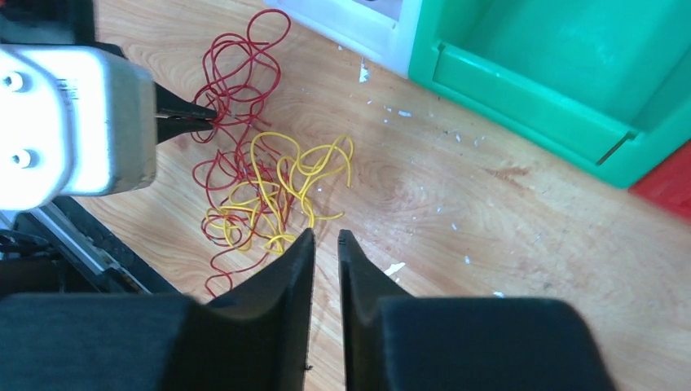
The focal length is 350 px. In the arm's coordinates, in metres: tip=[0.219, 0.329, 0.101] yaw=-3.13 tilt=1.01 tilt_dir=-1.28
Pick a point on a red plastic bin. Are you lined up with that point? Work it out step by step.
Red plastic bin: at (663, 186)
Going straight down, the gripper lands at: (387, 233)
Gap right in the picture: about 0.131 m
Gap up in the picture: about 0.022 m
Picture right, in the arm's axes = (cos(yaw), sin(yaw)) = (cos(-3.13), sin(-3.13)) = (-1.000, -0.012)
Picture up, in the arm's axes = (-sin(yaw), cos(yaw)) = (0.012, -1.000)
Move = gap right * picture right + gap up * picture up = 0.131 * (-1.000, -0.012) + 0.022 * (0.012, -1.000) = (-0.131, -0.024) m
New position = tip + move = (0.219, 0.329) + (-0.131, -0.024) = (0.088, 0.305) m
Length of the move = sqrt((-0.131)^2 + (-0.024)^2) = 0.133 m
Lined up (within 0.02 m)? 0.133 >= 0.02, so no
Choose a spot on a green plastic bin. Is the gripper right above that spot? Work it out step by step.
Green plastic bin: at (569, 68)
Going straight down, the gripper lands at: (387, 233)
Gap right in the picture: about 0.106 m
Gap up in the picture: about 0.093 m
Picture right, in the arm's axes = (cos(yaw), sin(yaw)) = (cos(-3.13), sin(-3.13)) = (-1.000, -0.012)
Picture up, in the arm's axes = (-sin(yaw), cos(yaw)) = (0.012, -1.000)
Move = gap right * picture right + gap up * picture up = 0.106 * (-1.000, -0.012) + 0.093 * (0.012, -1.000) = (-0.105, -0.094) m
New position = tip + move = (0.219, 0.329) + (-0.105, -0.094) = (0.114, 0.235) m
Length of the move = sqrt((-0.105)^2 + (-0.094)^2) = 0.141 m
Lined up (within 0.02 m)? 0.141 >= 0.02, so no
